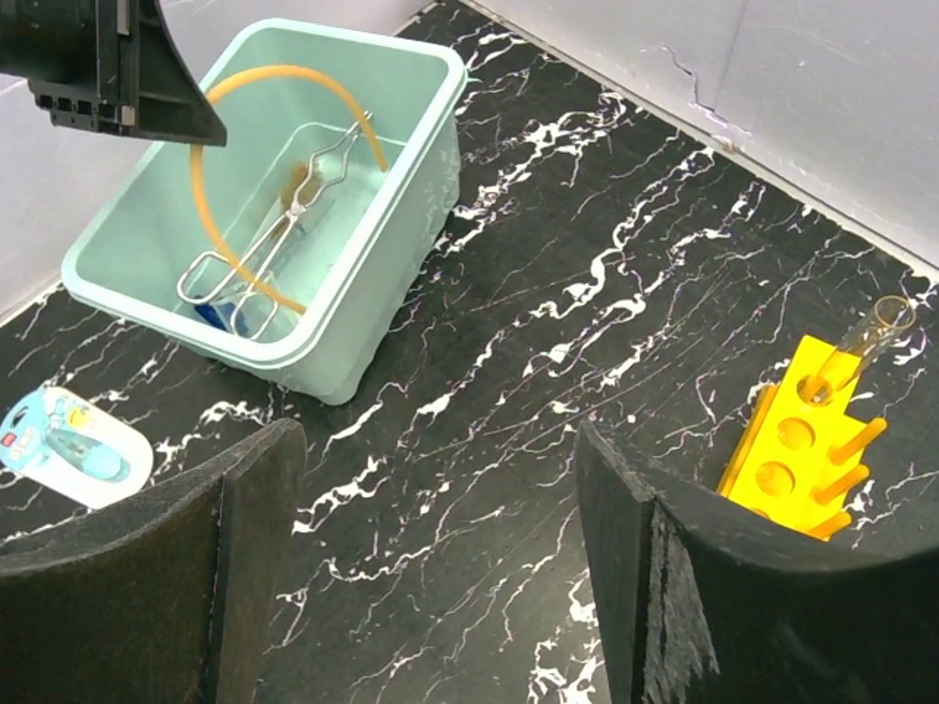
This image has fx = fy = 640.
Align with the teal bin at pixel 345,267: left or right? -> left
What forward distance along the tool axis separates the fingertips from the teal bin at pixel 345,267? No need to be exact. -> 23 centimeters
